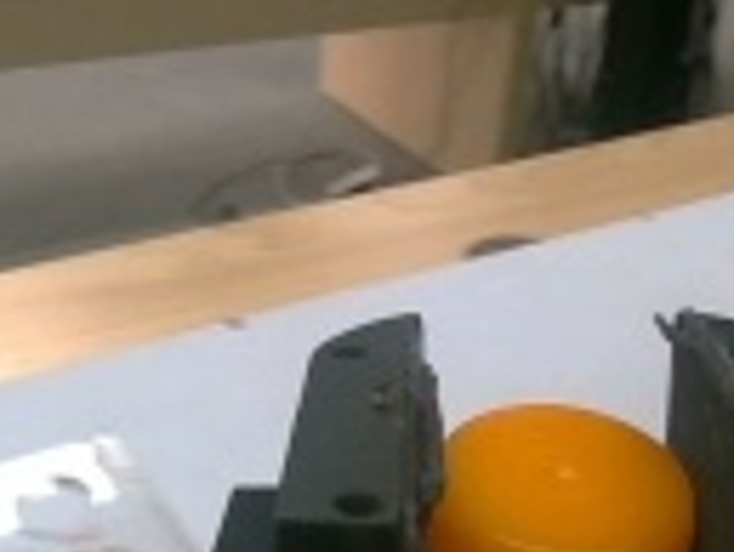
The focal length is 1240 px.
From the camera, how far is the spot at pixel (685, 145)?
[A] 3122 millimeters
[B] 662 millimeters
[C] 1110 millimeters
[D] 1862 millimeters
[B] 662 millimeters
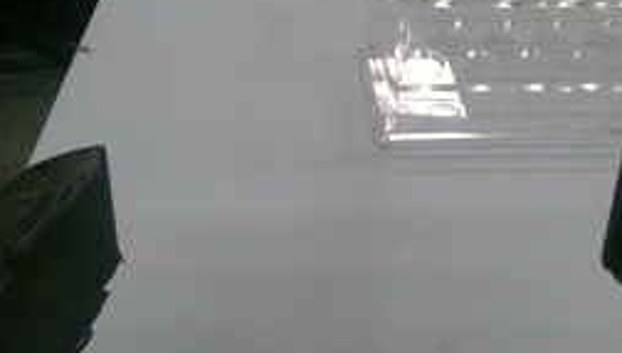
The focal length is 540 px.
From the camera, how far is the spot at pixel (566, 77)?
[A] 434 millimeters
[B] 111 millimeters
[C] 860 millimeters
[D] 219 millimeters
[D] 219 millimeters
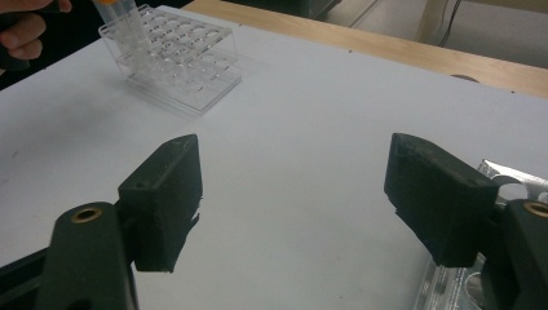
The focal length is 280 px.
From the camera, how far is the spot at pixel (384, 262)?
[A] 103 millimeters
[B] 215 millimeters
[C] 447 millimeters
[B] 215 millimeters
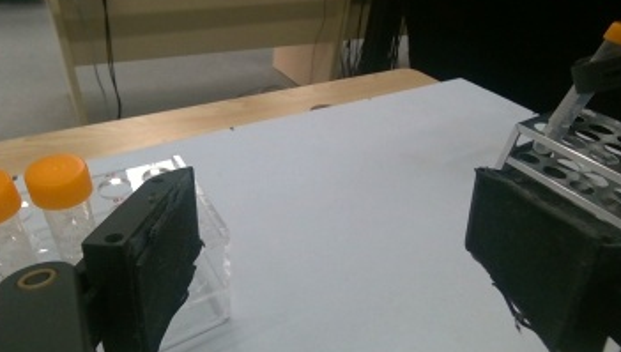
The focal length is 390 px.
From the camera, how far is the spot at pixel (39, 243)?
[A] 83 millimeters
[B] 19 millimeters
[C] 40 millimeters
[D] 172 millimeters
[D] 172 millimeters
